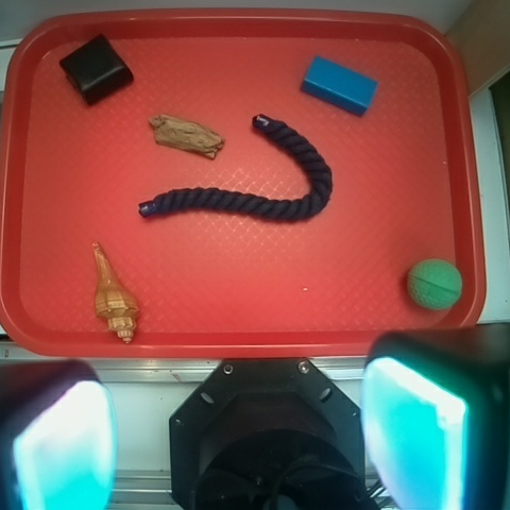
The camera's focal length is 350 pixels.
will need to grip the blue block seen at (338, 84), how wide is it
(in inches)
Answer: Approximately 1.4 in.
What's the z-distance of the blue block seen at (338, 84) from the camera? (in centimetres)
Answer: Approximately 30.2 cm.
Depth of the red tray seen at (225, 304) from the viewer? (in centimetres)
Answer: Approximately 29.6 cm.
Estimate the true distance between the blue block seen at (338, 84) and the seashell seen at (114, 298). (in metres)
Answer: Approximately 0.264 m.
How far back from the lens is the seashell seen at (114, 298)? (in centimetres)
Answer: Approximately 27.7 cm.
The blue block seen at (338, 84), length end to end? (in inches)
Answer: Approximately 2.4 in.
